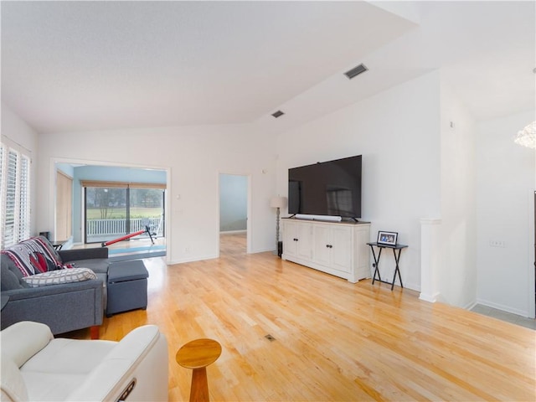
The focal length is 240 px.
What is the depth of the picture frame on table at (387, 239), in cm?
373.8
